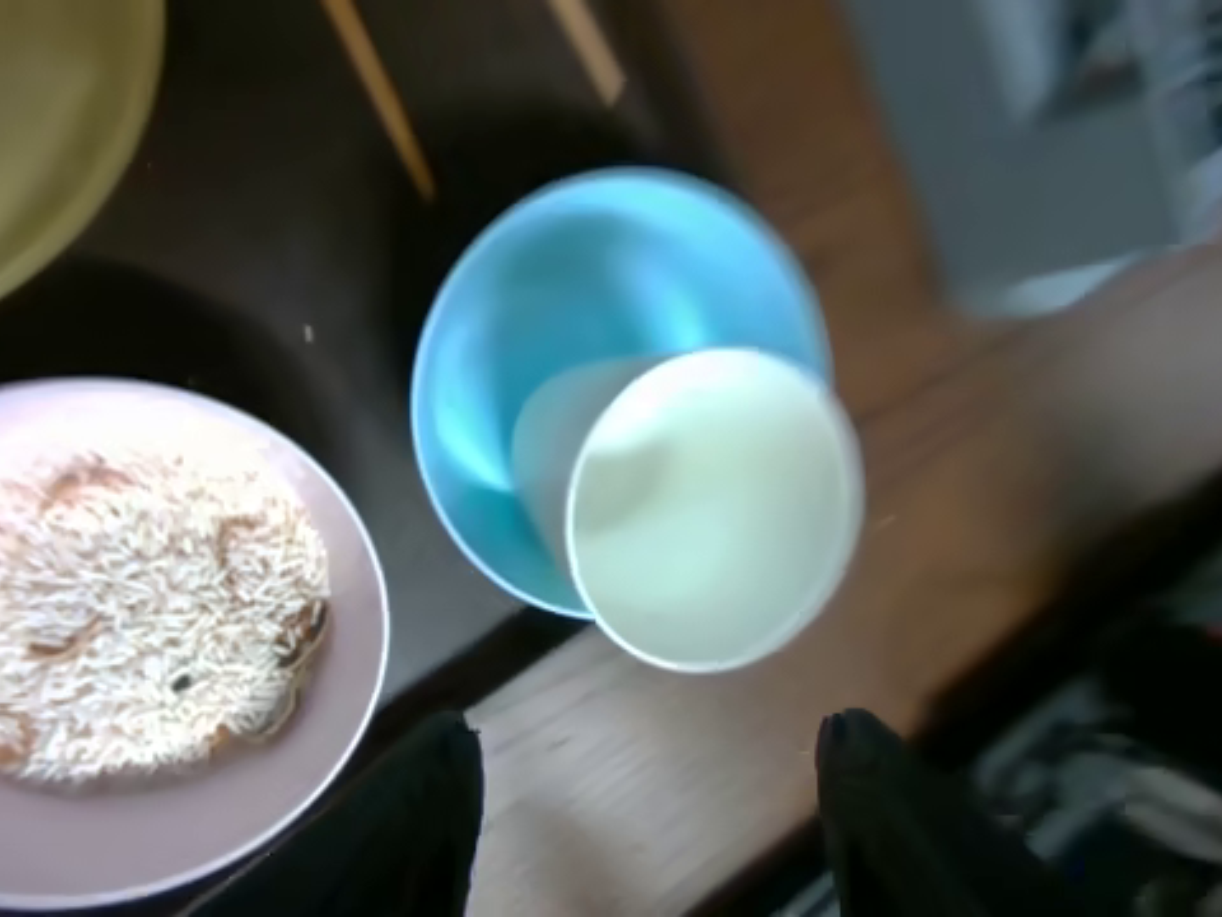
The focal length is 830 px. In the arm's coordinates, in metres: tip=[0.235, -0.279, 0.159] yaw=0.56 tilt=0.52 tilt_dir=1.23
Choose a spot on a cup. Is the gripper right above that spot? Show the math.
Cup: at (714, 510)
Spot straight below the gripper: (437, 528)
Offset right in the picture ~ 0.066 m
Offset up in the picture ~ 0.005 m
Picture right, in the arm's axes = (cos(yaw), sin(yaw)) = (cos(0.56), sin(0.56)) = (0.847, 0.531)
Picture up, in the arm's axes = (-sin(yaw), cos(yaw)) = (-0.531, 0.847)
Move = offset right * picture right + offset up * picture up = 0.066 * (0.847, 0.531) + 0.005 * (-0.531, 0.847) = (0.053, 0.039) m
Target = tip + move = (0.235, -0.279) + (0.053, 0.039) = (0.288, -0.240) m
Distance to move = sqrt(0.053**2 + 0.039**2) = 0.066 m
Lined up (within 0.02 m)? 0.066 >= 0.02, so no
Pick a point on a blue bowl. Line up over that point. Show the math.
Blue bowl: at (490, 332)
Spot straight below the gripper: (437, 528)
Offset right in the picture ~ 0.021 m
Offset up in the picture ~ 0.049 m
Picture right, in the arm's axes = (cos(yaw), sin(yaw)) = (cos(0.56), sin(0.56)) = (0.847, 0.531)
Picture up, in the arm's axes = (-sin(yaw), cos(yaw)) = (-0.531, 0.847)
Move = offset right * picture right + offset up * picture up = 0.021 * (0.847, 0.531) + 0.049 * (-0.531, 0.847) = (-0.008, 0.053) m
Target = tip + move = (0.235, -0.279) + (-0.008, 0.053) = (0.227, -0.226) m
Distance to move = sqrt((-0.008)**2 + 0.053**2) = 0.054 m
Lined up before moving (within 0.02 m)? 0.054 >= 0.02, so no
